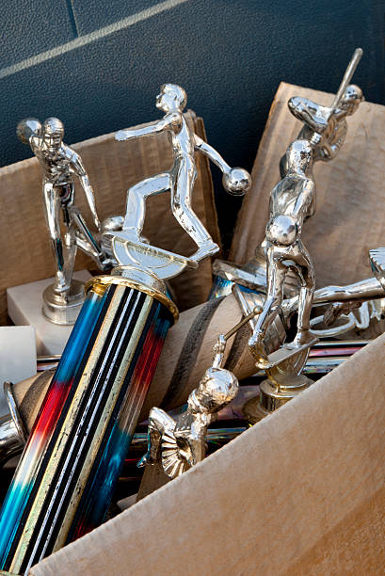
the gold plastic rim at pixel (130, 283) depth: 70.3 cm
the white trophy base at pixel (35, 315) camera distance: 83.1 cm
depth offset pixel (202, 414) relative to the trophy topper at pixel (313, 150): -18.1 cm
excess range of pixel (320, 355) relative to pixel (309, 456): 18.1 cm
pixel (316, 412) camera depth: 61.0 cm
